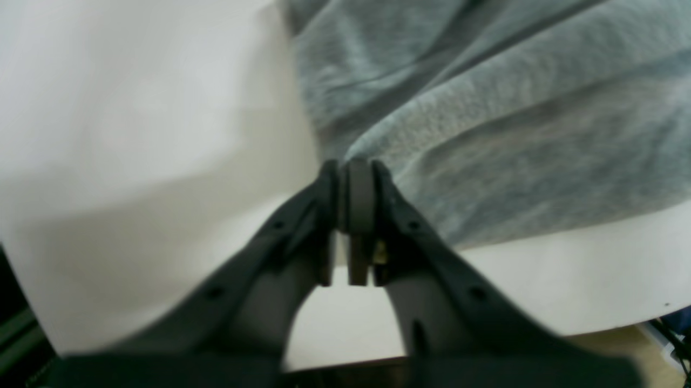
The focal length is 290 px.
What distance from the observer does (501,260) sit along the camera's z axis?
176mm

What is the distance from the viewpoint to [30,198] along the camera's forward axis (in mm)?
225

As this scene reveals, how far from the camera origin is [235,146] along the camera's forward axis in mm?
185

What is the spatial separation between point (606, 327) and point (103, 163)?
0.349 m

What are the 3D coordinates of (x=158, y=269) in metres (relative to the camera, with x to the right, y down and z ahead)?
(-0.146, 0.056, 0.221)

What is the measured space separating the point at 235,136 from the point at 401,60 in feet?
0.356

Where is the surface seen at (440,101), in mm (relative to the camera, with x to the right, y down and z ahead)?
(42, -45, 138)

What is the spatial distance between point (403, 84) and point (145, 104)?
0.163m

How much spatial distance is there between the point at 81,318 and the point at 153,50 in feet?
0.761

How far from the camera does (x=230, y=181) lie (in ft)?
0.631

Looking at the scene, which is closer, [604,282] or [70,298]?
[604,282]

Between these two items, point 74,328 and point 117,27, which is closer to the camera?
point 117,27

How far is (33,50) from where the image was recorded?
189 mm

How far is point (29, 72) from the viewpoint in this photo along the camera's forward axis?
0.195 meters

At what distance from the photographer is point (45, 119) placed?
8.01 inches

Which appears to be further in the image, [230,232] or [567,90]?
[230,232]

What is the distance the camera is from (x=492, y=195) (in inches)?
6.09

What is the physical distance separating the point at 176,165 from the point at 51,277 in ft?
0.544

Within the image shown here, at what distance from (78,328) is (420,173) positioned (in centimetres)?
31.3

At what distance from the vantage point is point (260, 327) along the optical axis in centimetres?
6.6

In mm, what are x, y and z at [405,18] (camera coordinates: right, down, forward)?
(27, -88, 144)
